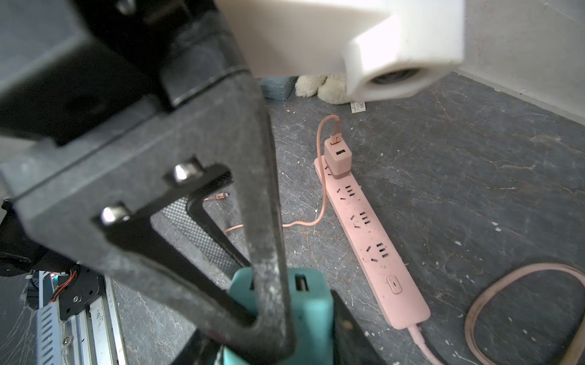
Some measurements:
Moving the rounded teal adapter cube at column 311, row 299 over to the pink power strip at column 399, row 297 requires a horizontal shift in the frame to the right.
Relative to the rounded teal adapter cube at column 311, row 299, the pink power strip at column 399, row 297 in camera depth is farther.
